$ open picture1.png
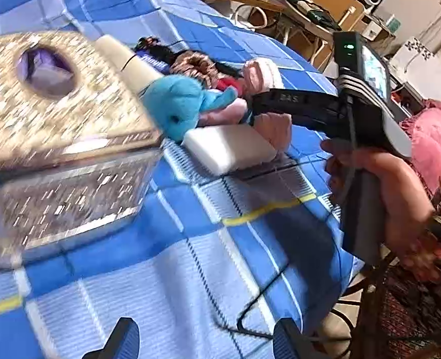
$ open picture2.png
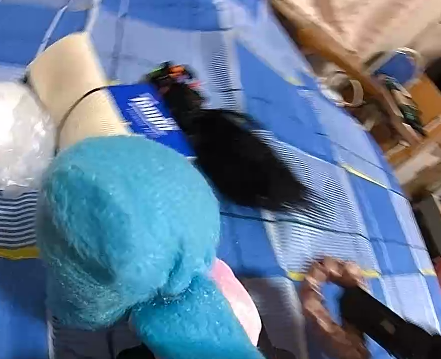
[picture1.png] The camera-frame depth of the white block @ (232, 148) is thirty-four centimetres.
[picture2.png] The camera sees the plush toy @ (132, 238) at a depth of seven centimetres.
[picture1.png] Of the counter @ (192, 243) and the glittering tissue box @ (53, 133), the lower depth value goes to the glittering tissue box.
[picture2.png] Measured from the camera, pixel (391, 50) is one hundred fifty-five centimetres away.
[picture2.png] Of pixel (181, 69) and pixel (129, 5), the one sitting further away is pixel (129, 5).
